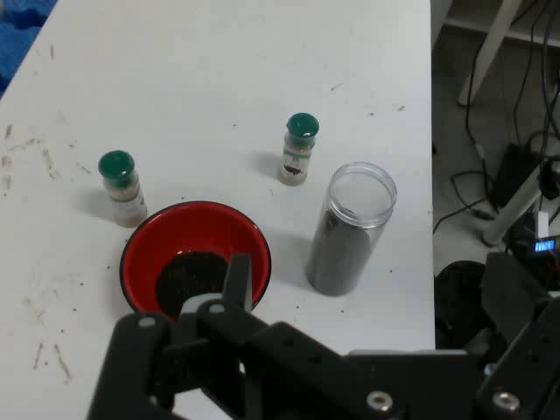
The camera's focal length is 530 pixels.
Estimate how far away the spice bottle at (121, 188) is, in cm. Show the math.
Physical size ≈ 3.4 cm
Edges: (108, 193), (139, 183)
Apparent size = √((139 − 108)² + (193 − 183)²) = 33 px
Distance = focal length × physical size ÷ apparent size = 530 × 3.4 ÷ 33 = 54.6 cm
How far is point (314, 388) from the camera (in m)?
0.099
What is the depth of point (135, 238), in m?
0.565
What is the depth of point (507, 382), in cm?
10.0
